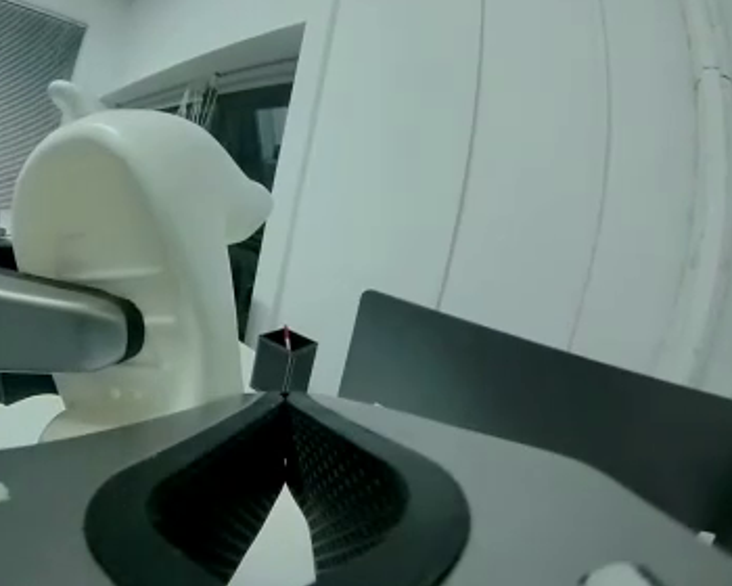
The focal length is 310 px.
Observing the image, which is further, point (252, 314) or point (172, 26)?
point (172, 26)

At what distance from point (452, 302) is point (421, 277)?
0.296 ft

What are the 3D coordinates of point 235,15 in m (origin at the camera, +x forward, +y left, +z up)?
(0.913, 0.486, 1.137)

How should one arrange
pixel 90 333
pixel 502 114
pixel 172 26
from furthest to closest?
pixel 172 26 > pixel 502 114 > pixel 90 333

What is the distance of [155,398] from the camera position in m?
0.102

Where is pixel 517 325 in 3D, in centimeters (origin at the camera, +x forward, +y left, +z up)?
(68.0, -32.1, -7.4)

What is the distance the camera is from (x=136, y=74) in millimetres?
1270

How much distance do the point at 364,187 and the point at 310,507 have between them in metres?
0.764

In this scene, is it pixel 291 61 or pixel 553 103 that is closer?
pixel 553 103

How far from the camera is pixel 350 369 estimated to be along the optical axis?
58.8 cm

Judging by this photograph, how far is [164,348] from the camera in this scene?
0.099 m

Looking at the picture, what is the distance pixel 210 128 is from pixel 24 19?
184.2cm

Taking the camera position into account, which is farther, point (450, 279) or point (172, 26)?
point (172, 26)

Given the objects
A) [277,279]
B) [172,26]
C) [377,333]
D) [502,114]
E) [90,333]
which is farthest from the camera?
[172,26]

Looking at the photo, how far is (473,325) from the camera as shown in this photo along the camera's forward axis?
485 millimetres

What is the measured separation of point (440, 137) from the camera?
69.5cm

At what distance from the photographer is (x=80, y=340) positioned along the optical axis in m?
0.077

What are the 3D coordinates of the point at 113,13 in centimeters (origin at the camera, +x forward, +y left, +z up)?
(129.9, 182.1, 209.1)

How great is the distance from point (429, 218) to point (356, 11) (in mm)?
666

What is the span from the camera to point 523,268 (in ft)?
2.176

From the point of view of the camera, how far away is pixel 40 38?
0.978 metres

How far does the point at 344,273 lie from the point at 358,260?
53mm

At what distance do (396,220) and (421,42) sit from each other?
1.550ft
